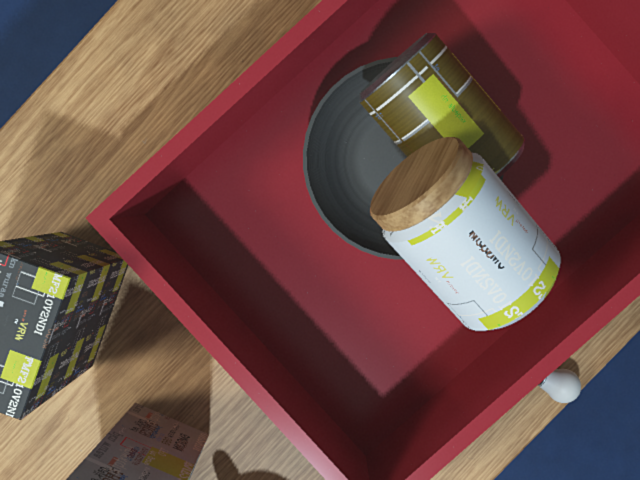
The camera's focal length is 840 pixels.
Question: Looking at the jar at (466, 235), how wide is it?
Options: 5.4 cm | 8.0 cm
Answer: 8.0 cm

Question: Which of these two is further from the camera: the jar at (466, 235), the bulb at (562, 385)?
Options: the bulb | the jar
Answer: the bulb

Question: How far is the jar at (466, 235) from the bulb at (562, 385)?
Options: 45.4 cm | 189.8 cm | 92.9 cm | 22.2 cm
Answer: 22.2 cm

